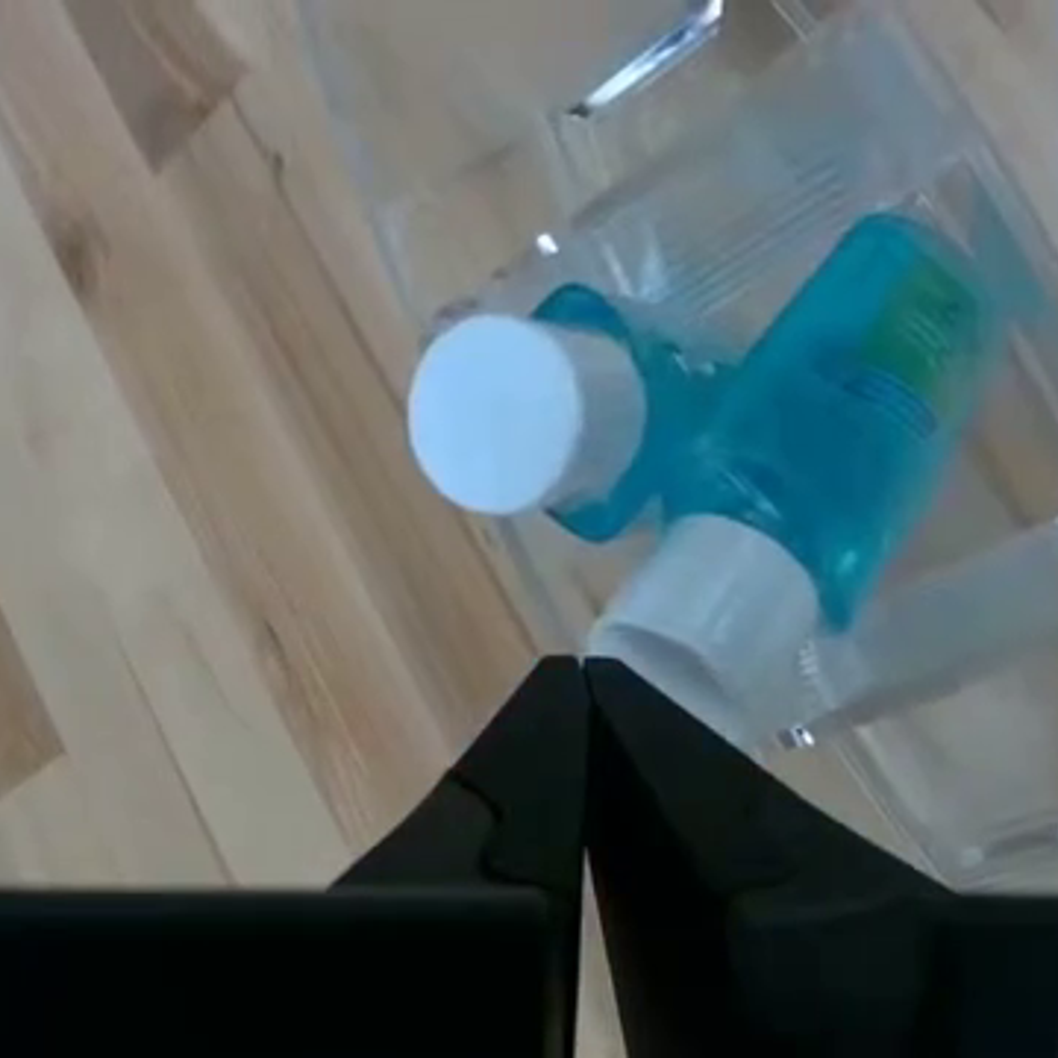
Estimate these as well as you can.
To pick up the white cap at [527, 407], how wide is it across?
2.8cm
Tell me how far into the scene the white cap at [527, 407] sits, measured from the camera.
10.6cm
